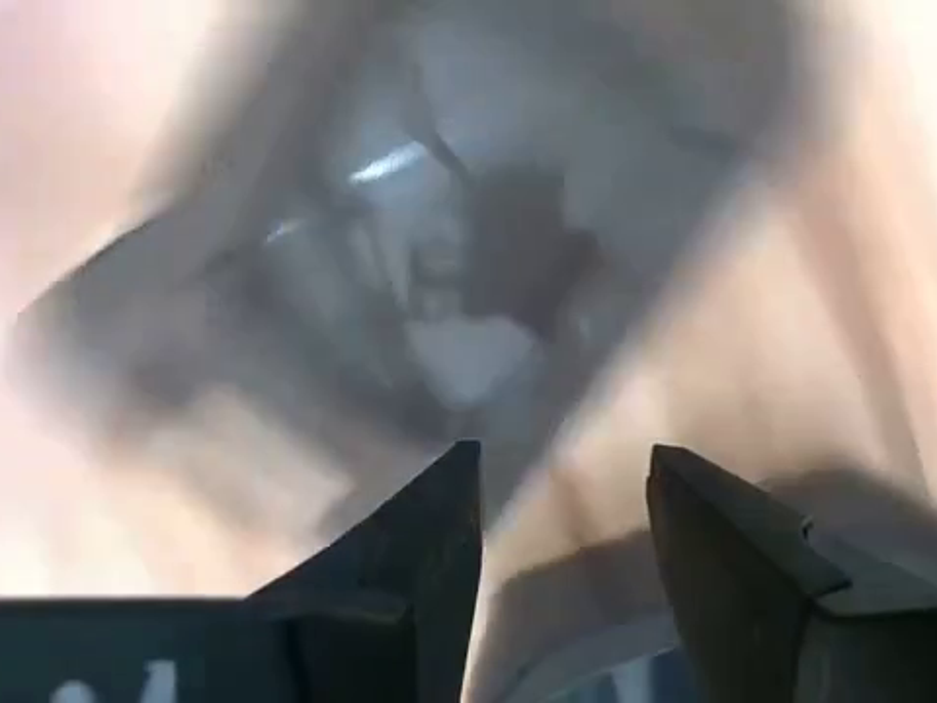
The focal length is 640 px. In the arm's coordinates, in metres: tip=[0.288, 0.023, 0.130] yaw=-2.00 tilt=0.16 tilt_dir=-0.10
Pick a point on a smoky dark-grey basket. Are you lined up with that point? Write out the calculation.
Smoky dark-grey basket: pixel (440, 254)
Where the gripper would land: (563, 324)
Offset right in the picture ≈ -0.048 m
Offset up in the picture ≈ 0.028 m
Picture right, in the arm's axes = (cos(yaw), sin(yaw)) = (cos(-2.00), sin(-2.00)) = (-0.416, -0.909)
Picture up, in the arm's axes = (-sin(yaw), cos(yaw)) = (0.909, -0.416)
Move = offset right × picture right + offset up × picture up = -0.048 × (-0.416, -0.909) + 0.028 × (0.909, -0.416) = (0.045, 0.032) m
New position = tip + move = (0.288, 0.023) + (0.045, 0.032) = (0.333, 0.055) m
Length of the move = √(0.045² + 0.032²) = 0.055 m
Lined up (within 0.02 m)? 0.055 ≥ 0.02, so no
